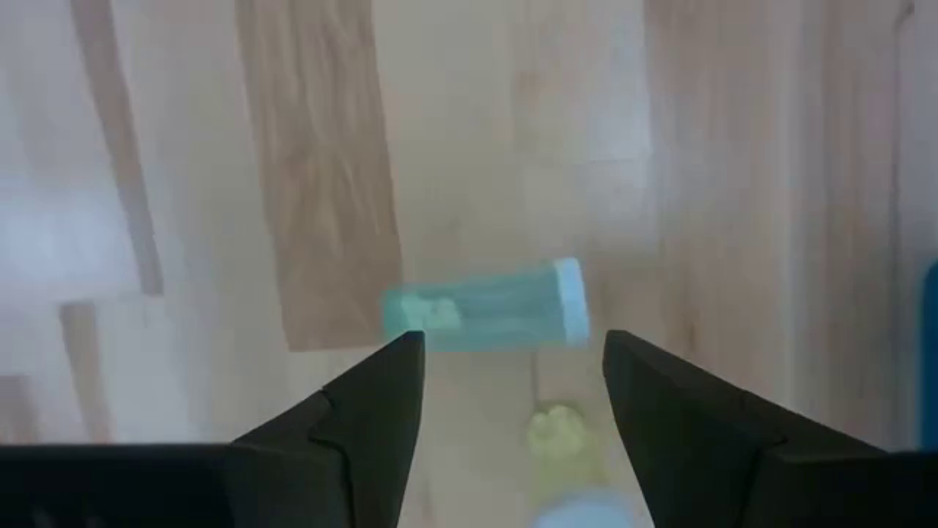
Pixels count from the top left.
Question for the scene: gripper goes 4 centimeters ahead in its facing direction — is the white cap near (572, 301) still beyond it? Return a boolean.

true

